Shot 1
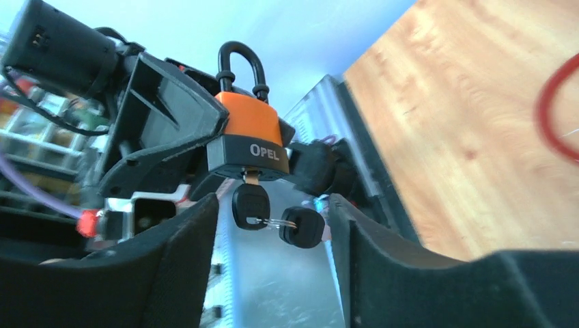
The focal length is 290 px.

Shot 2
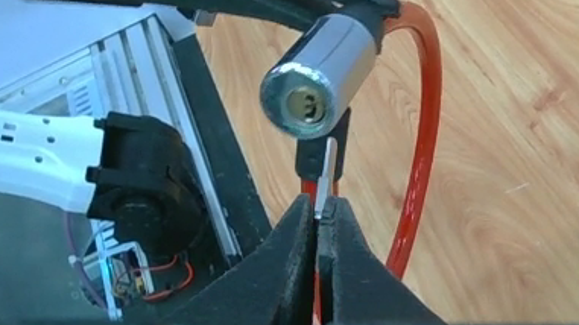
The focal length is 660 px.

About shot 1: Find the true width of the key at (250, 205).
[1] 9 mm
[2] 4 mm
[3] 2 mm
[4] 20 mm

4

